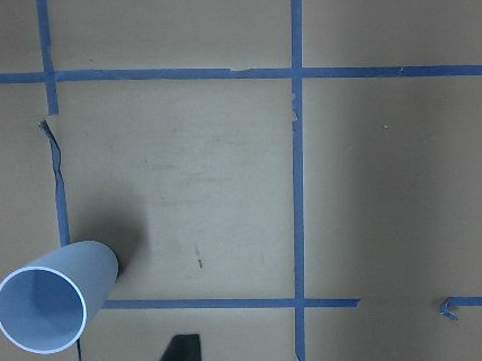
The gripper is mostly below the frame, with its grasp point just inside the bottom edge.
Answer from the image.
To bring the tool in line with the cup at <48, 298>, nudge it left.
The axial distance from the jaws to the cup at <48, 298> is 0.331 metres.
